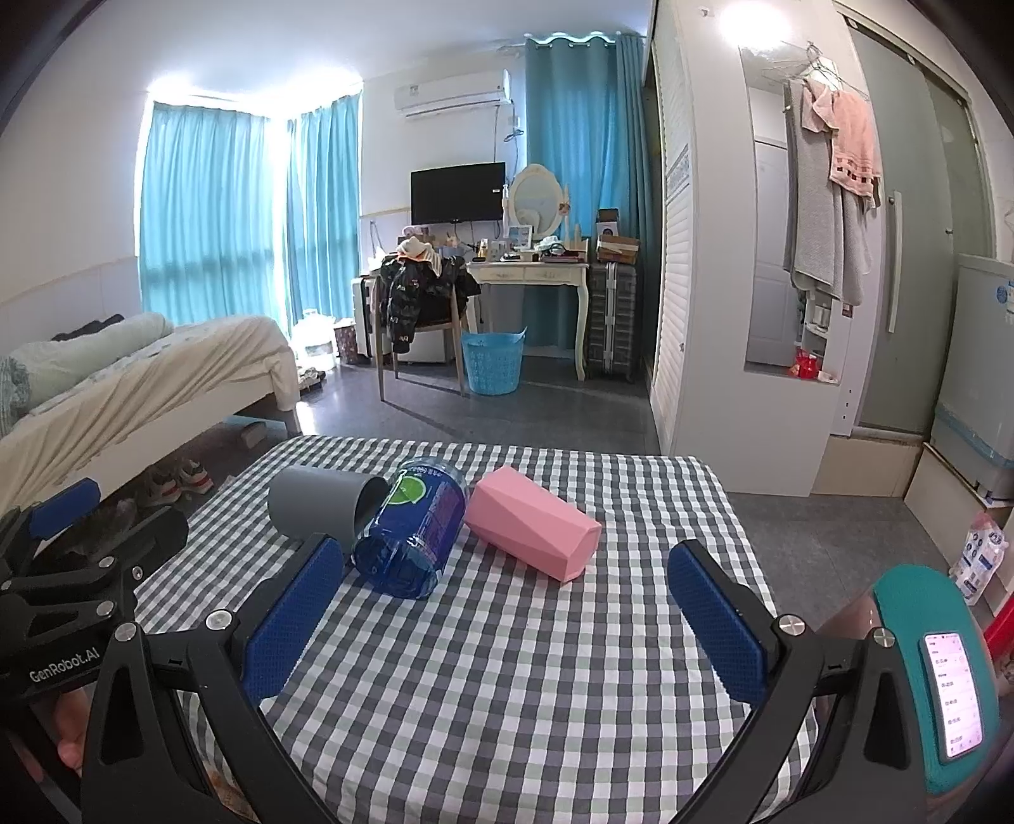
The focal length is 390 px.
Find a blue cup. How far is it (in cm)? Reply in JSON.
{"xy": [412, 533], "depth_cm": 25.5}
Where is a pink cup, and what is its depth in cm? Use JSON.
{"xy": [536, 530], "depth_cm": 27.9}
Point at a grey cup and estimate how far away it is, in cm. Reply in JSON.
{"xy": [317, 508], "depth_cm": 28.5}
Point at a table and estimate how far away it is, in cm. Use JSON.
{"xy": [507, 698], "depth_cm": 19.6}
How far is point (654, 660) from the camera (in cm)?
21.3
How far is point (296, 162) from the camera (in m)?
2.725
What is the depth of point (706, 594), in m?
0.079
